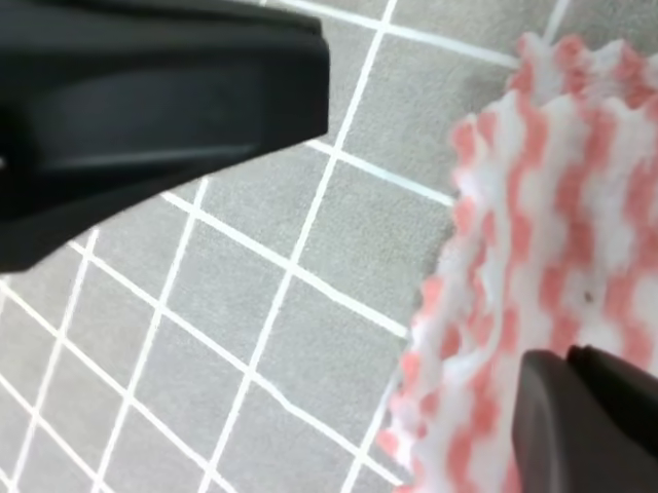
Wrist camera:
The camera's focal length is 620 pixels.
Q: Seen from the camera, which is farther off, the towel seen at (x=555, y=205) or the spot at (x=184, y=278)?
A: the spot at (x=184, y=278)
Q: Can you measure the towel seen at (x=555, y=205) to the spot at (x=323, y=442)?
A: 0.096 meters
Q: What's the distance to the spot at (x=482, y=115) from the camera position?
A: 0.163 meters
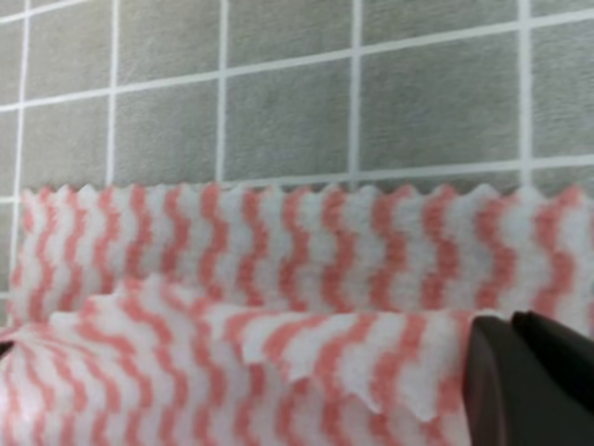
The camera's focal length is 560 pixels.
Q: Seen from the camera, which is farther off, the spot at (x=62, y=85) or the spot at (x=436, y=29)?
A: the spot at (x=62, y=85)
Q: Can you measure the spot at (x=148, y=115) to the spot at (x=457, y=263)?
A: 0.119 meters
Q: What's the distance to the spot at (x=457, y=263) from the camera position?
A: 0.156 meters
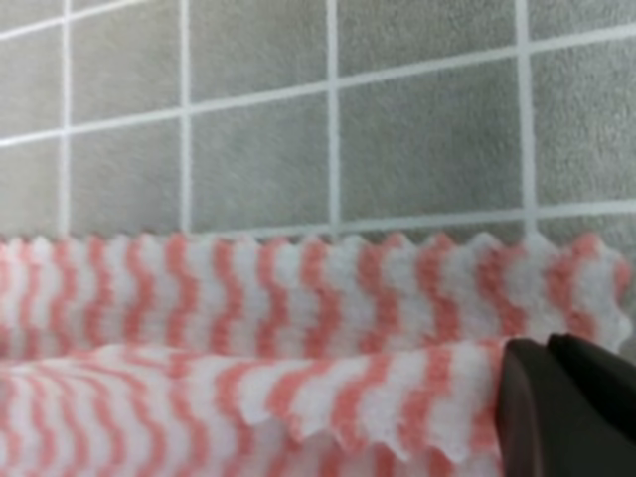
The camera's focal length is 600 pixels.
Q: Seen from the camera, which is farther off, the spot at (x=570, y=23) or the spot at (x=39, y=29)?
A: the spot at (x=39, y=29)
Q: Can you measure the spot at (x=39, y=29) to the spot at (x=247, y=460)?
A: 0.157 meters
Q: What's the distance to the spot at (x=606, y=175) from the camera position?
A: 0.132 meters
